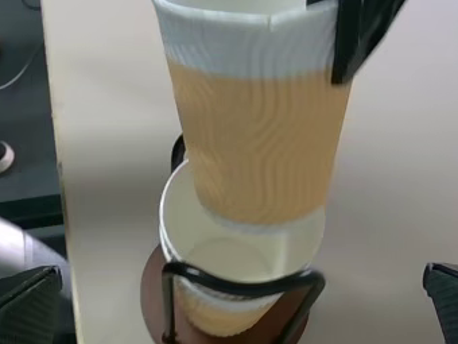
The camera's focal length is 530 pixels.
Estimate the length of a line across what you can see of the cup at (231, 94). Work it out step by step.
Real span ≈ 5.3 cm
Edge pixels: (178, 107), (330, 72)
Apparent span = √((330 − 178)² + (107 − 72)²) = 156 px
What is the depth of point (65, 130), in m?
0.395
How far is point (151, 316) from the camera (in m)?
0.330
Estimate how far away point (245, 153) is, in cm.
18.7
